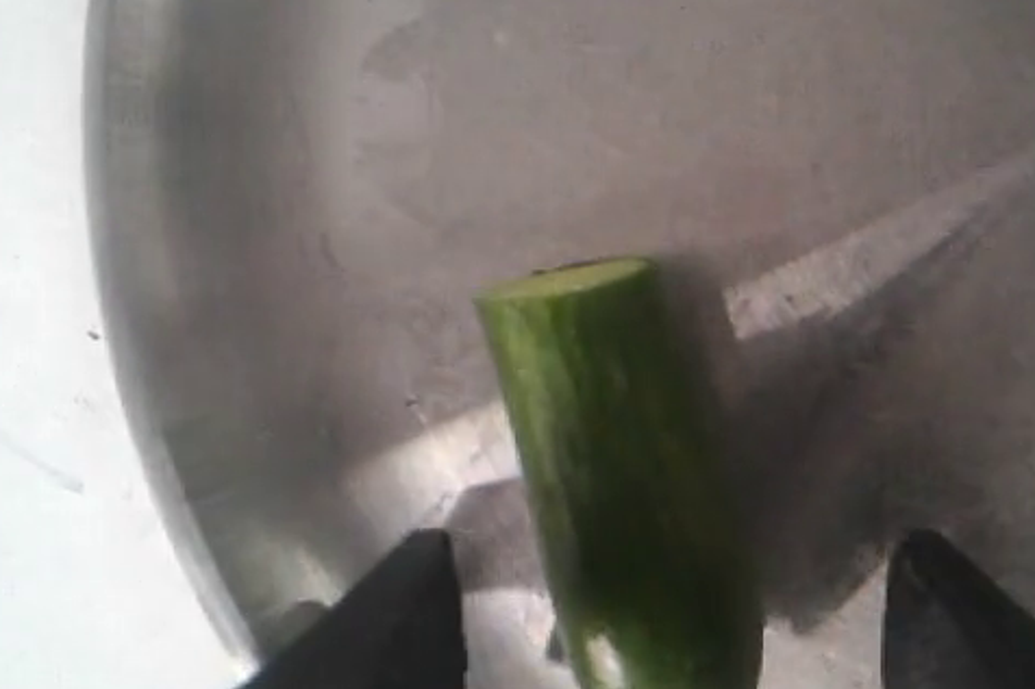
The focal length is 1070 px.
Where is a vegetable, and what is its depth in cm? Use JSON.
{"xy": [631, 505], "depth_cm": 12.2}
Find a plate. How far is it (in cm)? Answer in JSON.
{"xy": [946, 177], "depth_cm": 14.4}
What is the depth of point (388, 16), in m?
0.150
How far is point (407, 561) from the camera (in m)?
0.106
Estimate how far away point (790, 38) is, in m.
0.147
